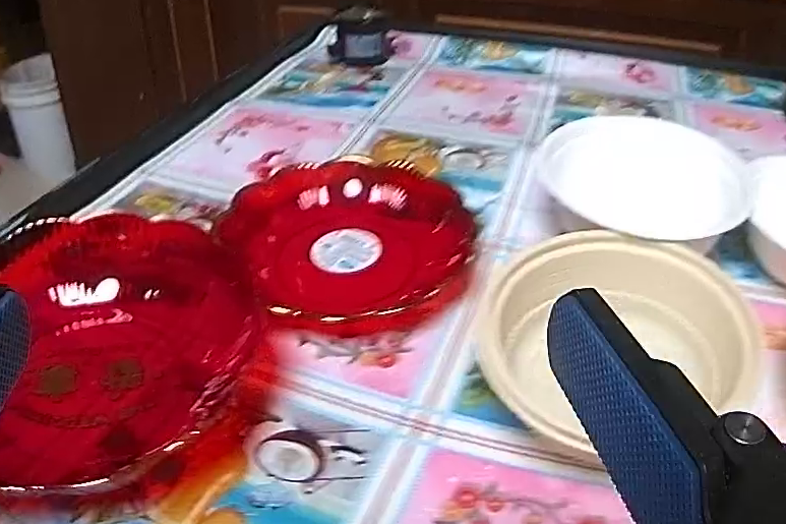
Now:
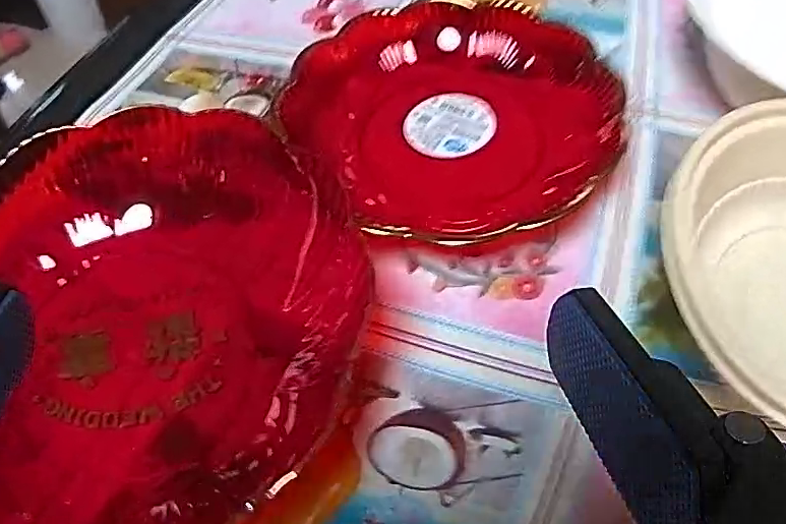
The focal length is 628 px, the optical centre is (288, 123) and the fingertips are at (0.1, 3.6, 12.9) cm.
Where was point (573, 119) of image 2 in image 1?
[438, 250]
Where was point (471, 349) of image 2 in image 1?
[338, 396]
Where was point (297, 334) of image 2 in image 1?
[213, 377]
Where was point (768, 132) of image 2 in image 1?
[575, 255]
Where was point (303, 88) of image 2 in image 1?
[238, 217]
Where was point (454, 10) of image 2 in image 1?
[359, 167]
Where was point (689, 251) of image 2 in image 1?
[499, 342]
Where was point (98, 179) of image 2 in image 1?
[81, 259]
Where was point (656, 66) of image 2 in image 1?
[520, 215]
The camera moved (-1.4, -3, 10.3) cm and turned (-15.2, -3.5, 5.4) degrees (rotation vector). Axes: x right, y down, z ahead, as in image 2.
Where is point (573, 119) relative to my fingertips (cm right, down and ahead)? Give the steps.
Same point in image 1: (438, 250)
Lens distortion: too large to triangulate
Depth ≈ 26.3 cm
Right of the camera ≈ 12.9 cm
Down from the camera ≈ -0.2 cm
Offset = (right, down, depth) - fingertips = (12.9, -0.2, 26.3) - (0.1, 3.6, 12.9) = (12.8, -3.8, 13.4) cm
Is that point where the fingertips would close? no
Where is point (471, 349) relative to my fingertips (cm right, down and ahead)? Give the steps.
Same point in image 1: (338, 396)
Lens distortion: noticeable, but triangulation still works here
With the camera's turn undone = (338, 396) rotated by (15.2, 3.5, -5.4) degrees = (388, 209)
Parallax in y = 209 - 349 = -140 px
Pixels from centre = 209 - 123 = 86 px
Depth = (focal length · move down - pixels from centre · move ahead) / parallax = (628 · (-3) - 86 · 10.3) / (-140) = (-1884 - 885.8) / (-140) = -2769.8 / (-140) = 19.8 cm
Right of the camera ≈ 6.3 cm
Down from the camera ≈ 7.7 cm
Offset = (right, down, depth) - fingertips = (6.3, 7.7, 19.8) - (0.1, 3.6, 12.9) = (6.2, 4.1, 6.9) cm
Is that point where the fingertips would close? no
